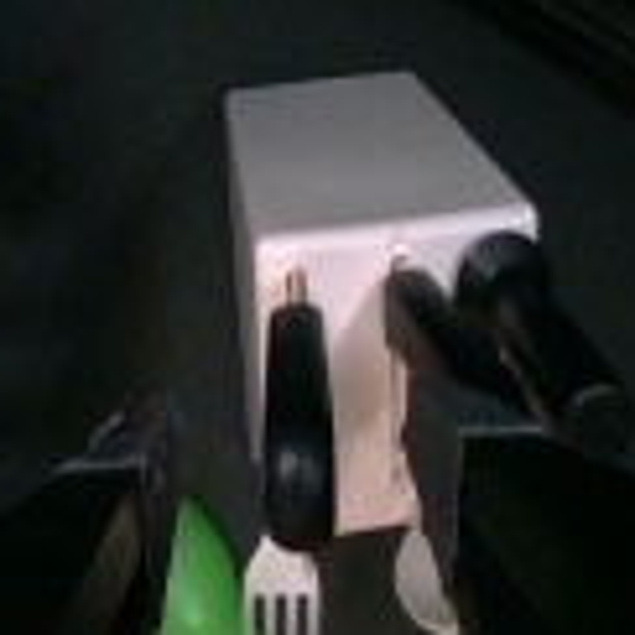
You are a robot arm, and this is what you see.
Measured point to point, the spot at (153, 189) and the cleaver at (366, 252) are 16.1 cm apart.
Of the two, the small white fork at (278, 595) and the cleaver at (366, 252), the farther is the small white fork.
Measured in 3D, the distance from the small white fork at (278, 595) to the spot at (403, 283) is 8.8 cm.
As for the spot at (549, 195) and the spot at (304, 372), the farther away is the spot at (549, 195).
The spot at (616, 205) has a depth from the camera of 35.4 cm.
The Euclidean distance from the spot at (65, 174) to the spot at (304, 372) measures 21.7 cm.
